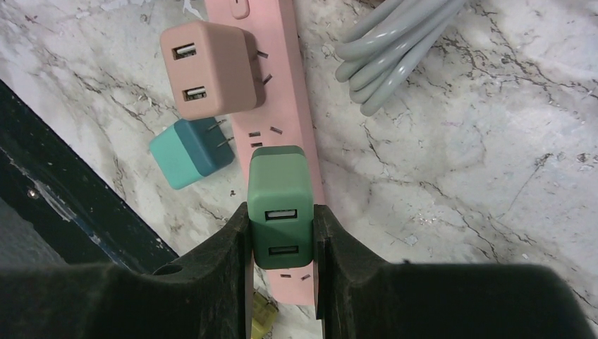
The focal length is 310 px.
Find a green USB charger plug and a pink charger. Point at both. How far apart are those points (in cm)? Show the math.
Green USB charger plug: at (278, 205), depth: about 11.6 cm
Pink charger: at (209, 68), depth: about 12.8 cm
Offset across the image: about 6.4 cm
Depth offset = 12.8 - 11.6 = 1.2 cm
Total distance = sqrt(offset across the image^2 + depth offset^2) = sqrt(6.4^2 + 1.2^2) = 6.5 cm
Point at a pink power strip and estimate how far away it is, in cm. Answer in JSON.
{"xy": [278, 92], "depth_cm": 16.8}
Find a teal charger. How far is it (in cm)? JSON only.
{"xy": [189, 152], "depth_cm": 20.1}
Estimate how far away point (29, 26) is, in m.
0.250
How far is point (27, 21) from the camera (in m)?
0.249
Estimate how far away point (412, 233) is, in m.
0.197
